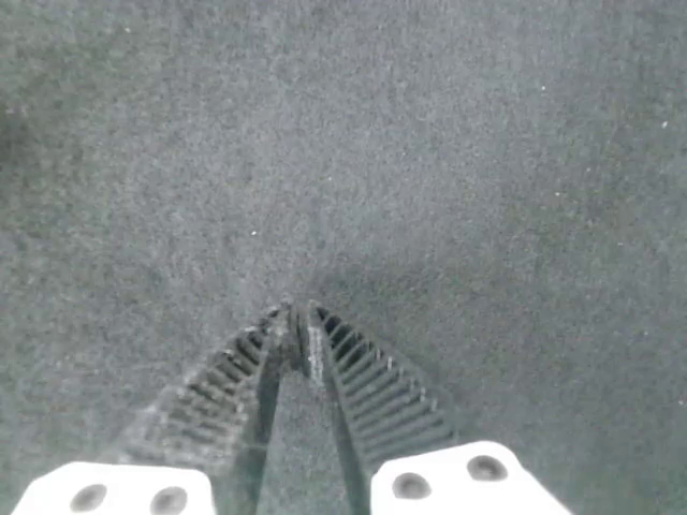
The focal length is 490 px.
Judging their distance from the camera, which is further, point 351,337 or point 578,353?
point 578,353

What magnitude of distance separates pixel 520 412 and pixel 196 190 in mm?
110

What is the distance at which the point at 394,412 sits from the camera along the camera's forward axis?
9.1 centimetres

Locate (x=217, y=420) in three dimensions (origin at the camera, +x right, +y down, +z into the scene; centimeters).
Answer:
(-2.1, 3.0, 8.7)

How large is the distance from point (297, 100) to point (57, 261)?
78 mm

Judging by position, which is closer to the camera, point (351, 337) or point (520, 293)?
point (351, 337)

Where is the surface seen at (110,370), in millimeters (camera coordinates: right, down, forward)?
(-62, 33, 134)

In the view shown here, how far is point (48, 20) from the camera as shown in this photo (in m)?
0.13

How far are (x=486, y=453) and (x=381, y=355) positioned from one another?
3.3 centimetres

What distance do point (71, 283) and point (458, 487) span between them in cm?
11.1

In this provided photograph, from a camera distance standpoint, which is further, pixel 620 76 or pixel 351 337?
pixel 620 76

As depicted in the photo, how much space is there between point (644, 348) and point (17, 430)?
0.18 metres

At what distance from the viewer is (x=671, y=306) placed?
5.51 inches

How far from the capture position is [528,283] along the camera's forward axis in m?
0.14

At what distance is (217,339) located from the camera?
5.29 inches

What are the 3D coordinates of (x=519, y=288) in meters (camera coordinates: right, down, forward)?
(0.051, 0.010, 0.138)

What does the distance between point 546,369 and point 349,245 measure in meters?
0.07

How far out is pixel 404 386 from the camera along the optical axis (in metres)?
0.10

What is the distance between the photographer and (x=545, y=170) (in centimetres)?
13.5

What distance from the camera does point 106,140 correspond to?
130 mm

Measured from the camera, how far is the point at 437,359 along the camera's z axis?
0.453 feet
